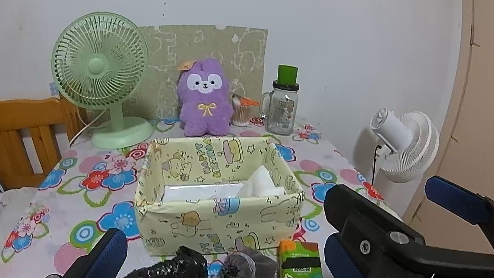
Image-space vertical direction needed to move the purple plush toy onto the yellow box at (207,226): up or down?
down
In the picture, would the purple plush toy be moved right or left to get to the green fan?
left
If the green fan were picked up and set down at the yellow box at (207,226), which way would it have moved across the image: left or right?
right
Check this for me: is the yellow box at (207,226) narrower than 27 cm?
yes
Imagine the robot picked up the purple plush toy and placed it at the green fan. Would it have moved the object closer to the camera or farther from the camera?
closer
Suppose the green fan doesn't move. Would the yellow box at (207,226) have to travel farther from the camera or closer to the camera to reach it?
farther
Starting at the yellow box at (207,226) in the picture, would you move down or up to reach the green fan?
up
